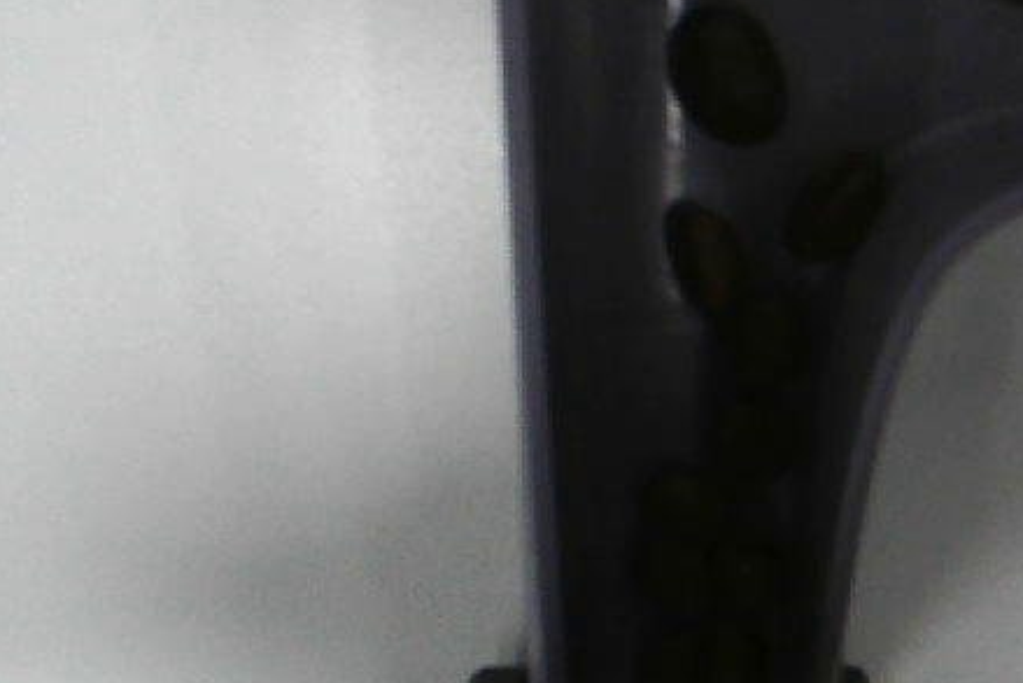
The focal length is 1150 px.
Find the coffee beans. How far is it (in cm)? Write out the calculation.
Pixel: (725, 73)
Edges: (669, 74), (784, 74)
Size in the image = 784 − 669 = 115 px
Physical size ≈ 1.1 cm
Distance from the camera = focal length × physical size / size in the image = 1150 × 1.1 / 115 = 11.0 cm
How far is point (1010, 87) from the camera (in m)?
0.112
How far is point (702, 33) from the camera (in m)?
0.106
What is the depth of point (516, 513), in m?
0.125
